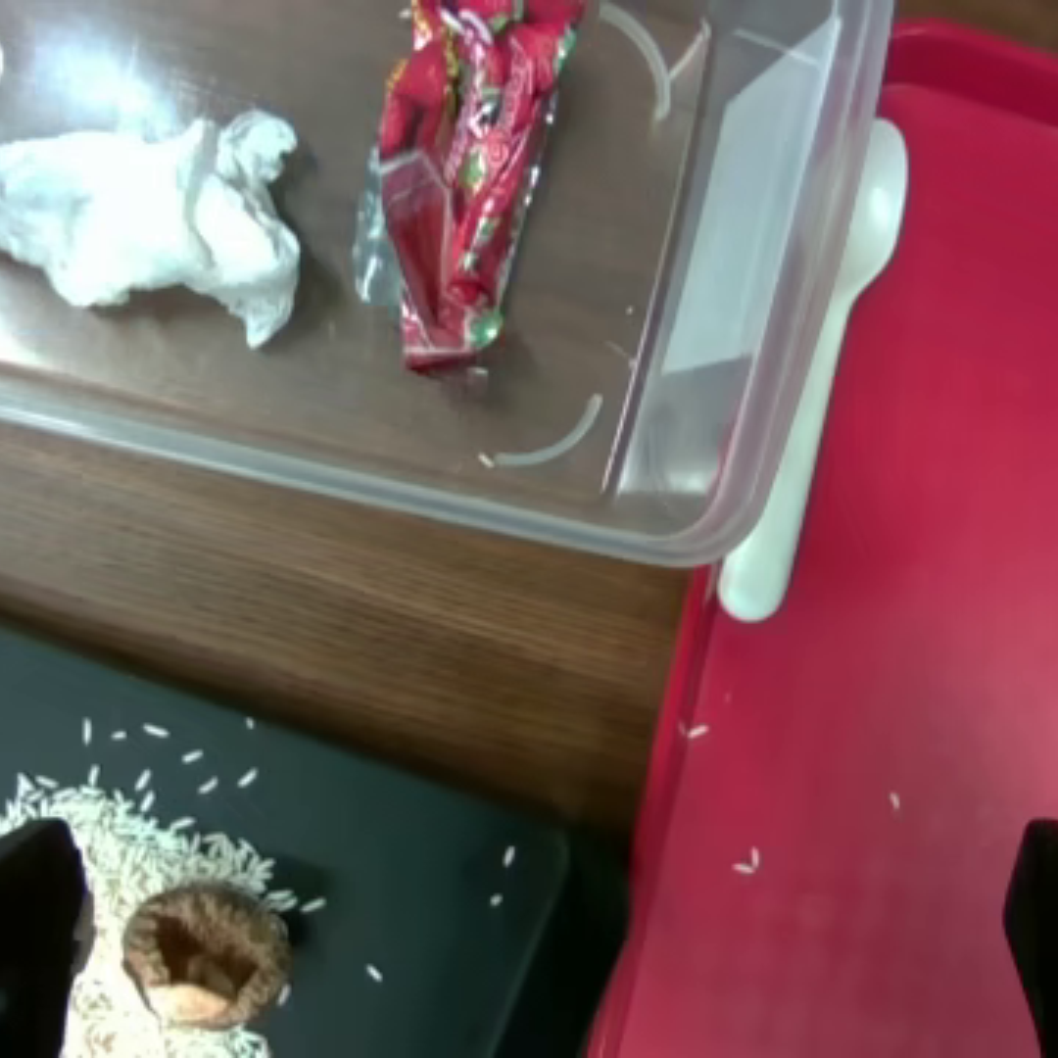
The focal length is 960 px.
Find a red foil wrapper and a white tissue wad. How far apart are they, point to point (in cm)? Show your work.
Red foil wrapper: at (477, 74), depth ~ 26.6 cm
White tissue wad: at (130, 216), depth ~ 24.0 cm
Difference across the image ~ 9.8 cm
Depth difference = 26.6 - 24.0 = 2.6 cm
Total distance = sqrt(difference across the image**2 + depth difference**2) = sqrt(9.8**2 + 2.6**2) = 10.1 cm
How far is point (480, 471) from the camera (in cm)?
29.2
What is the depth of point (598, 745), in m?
0.30
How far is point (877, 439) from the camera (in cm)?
31.2
